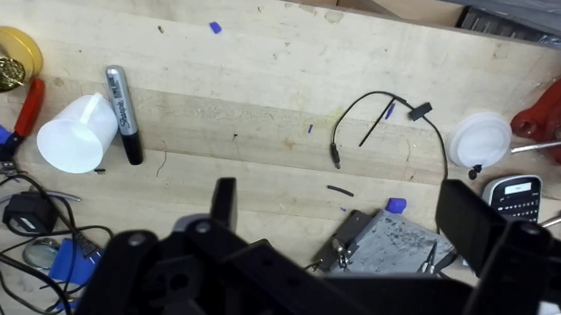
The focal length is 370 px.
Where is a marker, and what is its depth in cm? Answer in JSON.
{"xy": [117, 87], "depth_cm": 46.6}
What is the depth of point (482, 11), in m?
1.173
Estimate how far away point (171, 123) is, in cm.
51.5
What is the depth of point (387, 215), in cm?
59.7
